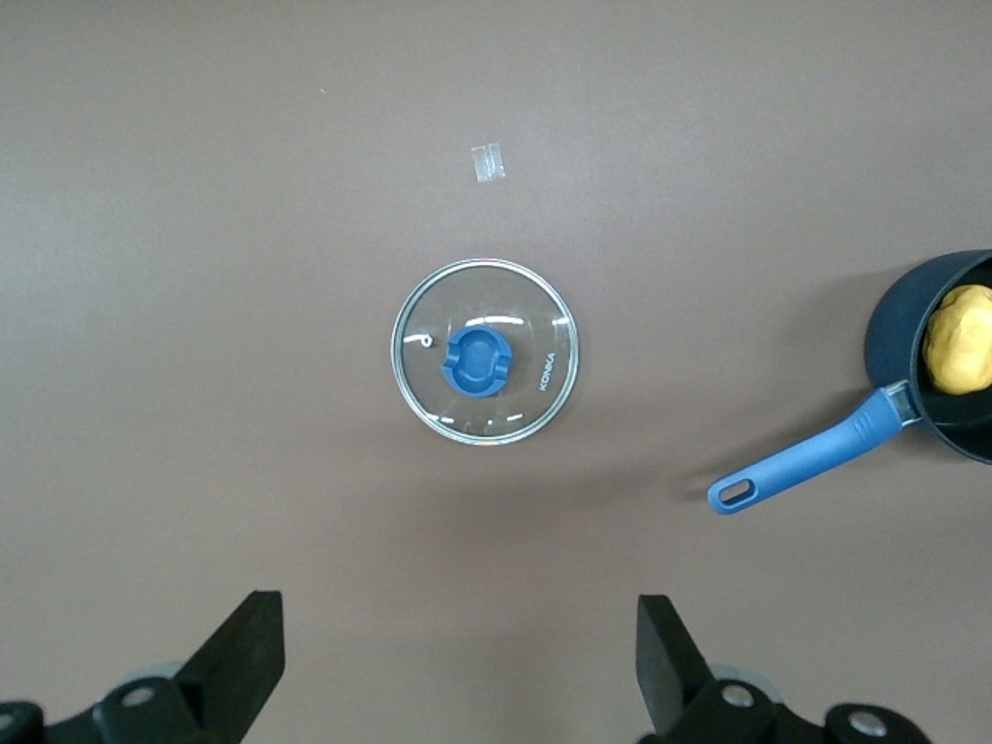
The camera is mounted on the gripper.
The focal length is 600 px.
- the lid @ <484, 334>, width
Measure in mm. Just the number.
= 169
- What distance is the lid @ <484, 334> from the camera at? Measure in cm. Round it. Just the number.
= 50
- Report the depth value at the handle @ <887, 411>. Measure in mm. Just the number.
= 450
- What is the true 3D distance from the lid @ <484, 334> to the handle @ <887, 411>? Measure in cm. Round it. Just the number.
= 32
